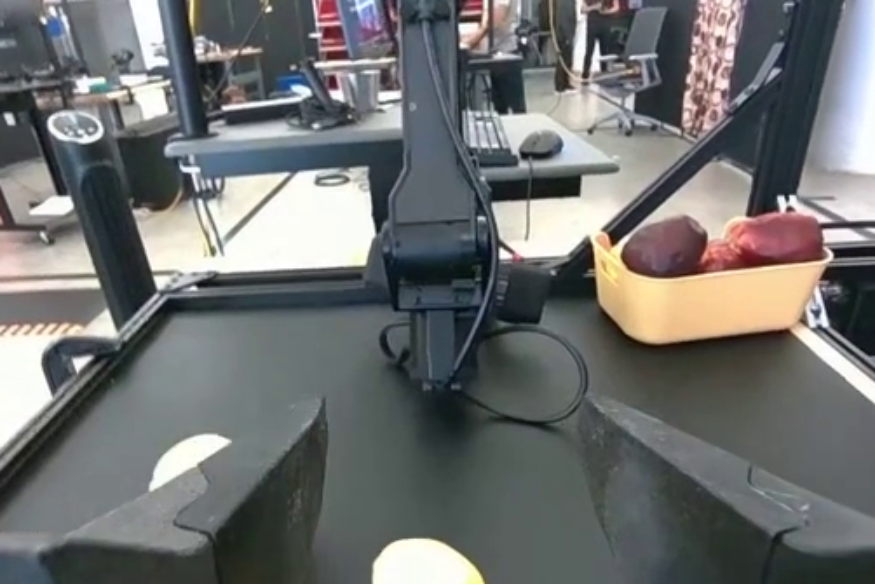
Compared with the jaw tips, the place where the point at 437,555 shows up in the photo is lower.
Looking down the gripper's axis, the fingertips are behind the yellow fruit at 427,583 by 5.3 inches.
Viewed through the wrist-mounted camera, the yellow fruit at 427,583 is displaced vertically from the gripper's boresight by 7.0 inches down.
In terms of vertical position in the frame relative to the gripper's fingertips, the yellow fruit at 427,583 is further down.
